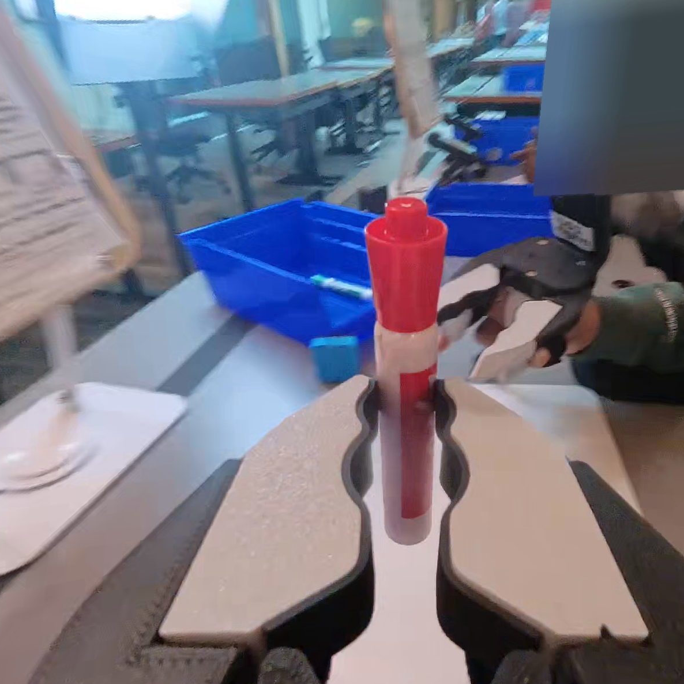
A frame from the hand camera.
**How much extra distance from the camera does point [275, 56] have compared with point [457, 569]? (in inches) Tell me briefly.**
Just about 196.3 inches.

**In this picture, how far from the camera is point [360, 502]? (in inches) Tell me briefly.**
Looks like 3.4 inches.

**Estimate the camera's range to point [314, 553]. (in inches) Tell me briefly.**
2.8 inches from the camera.

